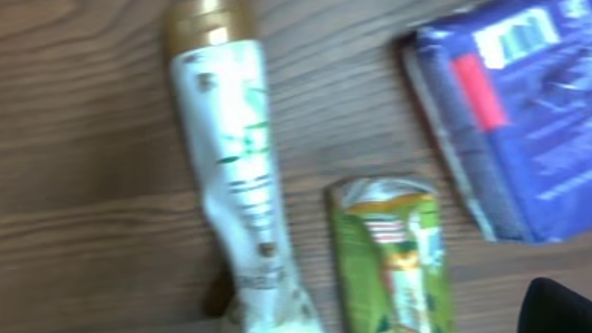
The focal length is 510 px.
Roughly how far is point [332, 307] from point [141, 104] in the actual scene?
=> 16.4 centimeters.
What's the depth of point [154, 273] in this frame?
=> 29.8 centimeters.
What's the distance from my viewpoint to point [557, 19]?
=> 24.2 centimeters.
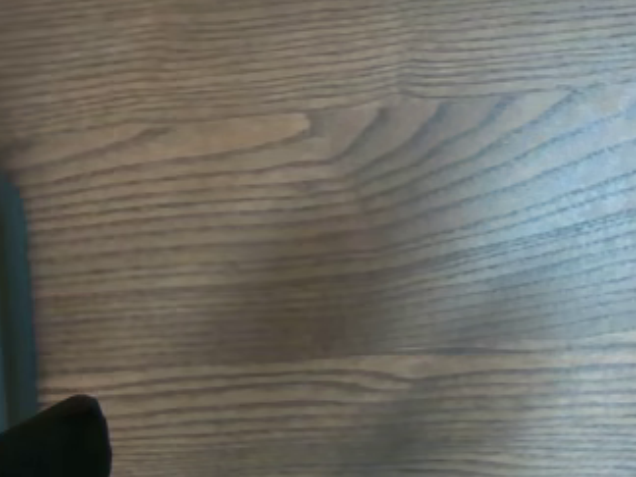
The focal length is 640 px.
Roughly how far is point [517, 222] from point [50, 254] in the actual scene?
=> 24.0 centimeters.
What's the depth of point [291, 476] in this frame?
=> 32.4 centimeters.
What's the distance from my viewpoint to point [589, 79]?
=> 29.1 centimeters.
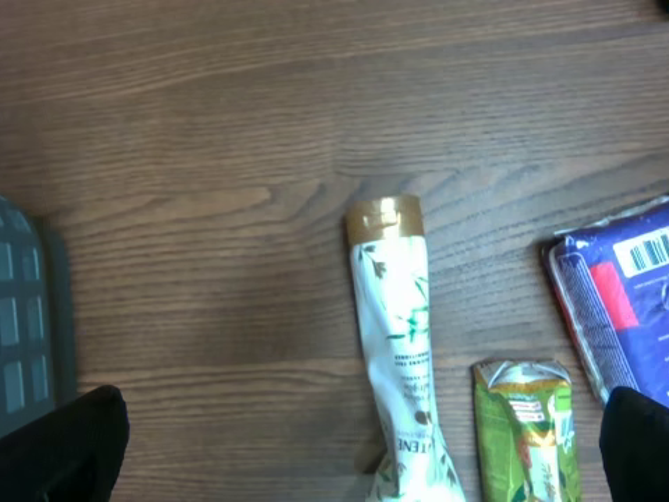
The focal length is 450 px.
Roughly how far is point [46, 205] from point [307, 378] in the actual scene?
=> 23.2 centimeters.
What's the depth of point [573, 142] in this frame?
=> 30.1 centimeters.
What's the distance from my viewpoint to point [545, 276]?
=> 29.7 centimeters.
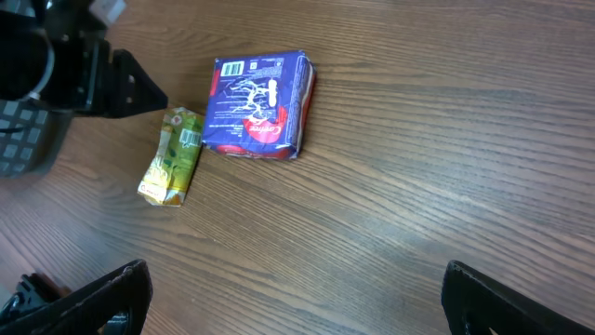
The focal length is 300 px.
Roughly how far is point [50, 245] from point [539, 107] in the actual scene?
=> 74.2 centimeters.
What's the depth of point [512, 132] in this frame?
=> 29.7 centimeters.
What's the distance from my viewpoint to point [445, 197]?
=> 30.8 centimeters.
